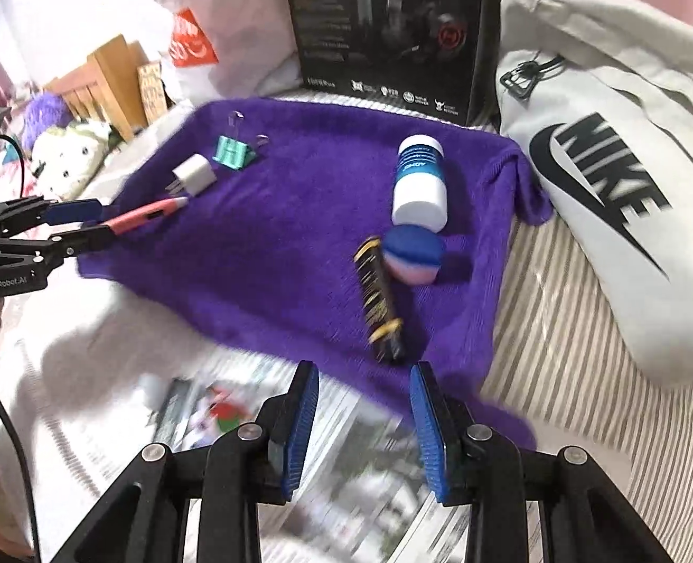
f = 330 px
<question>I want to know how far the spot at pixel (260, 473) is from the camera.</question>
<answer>67 mm</answer>
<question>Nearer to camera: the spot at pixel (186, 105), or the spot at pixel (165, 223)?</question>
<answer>the spot at pixel (165, 223)</answer>
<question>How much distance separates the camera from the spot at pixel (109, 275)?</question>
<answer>240 mm</answer>
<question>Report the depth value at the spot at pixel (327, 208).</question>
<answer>240 mm</answer>
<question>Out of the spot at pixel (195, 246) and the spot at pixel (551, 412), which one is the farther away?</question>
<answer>the spot at pixel (195, 246)</answer>
